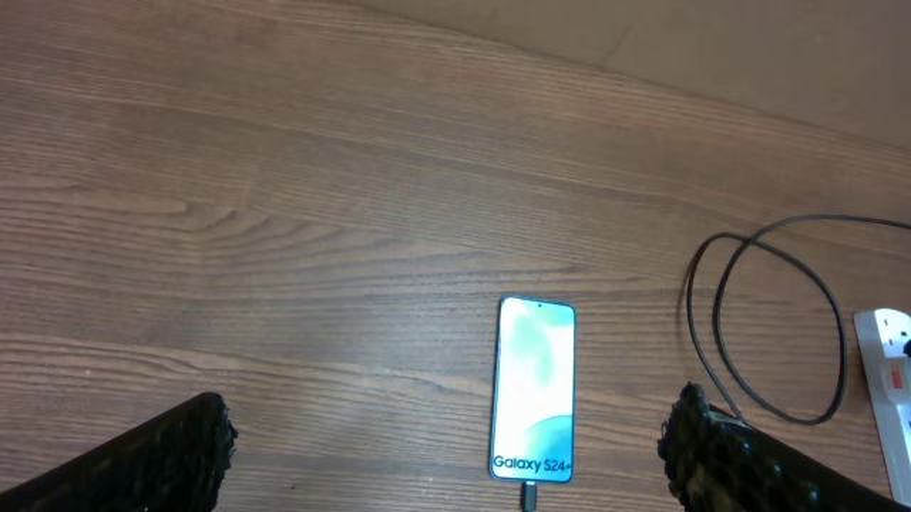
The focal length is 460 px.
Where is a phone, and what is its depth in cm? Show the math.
Pixel: (533, 428)
Endpoints: (530, 479), (539, 300)
Size in the image = √((539 - 530)² + (479 - 300)²) = 179 px
True size ≈ 15.7 cm
Distance = focal length · true size / size in the image = 460 · 15.7 / 179 = 40.3 cm
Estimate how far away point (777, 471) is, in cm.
6.7
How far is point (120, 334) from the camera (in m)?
0.356
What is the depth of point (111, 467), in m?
0.065
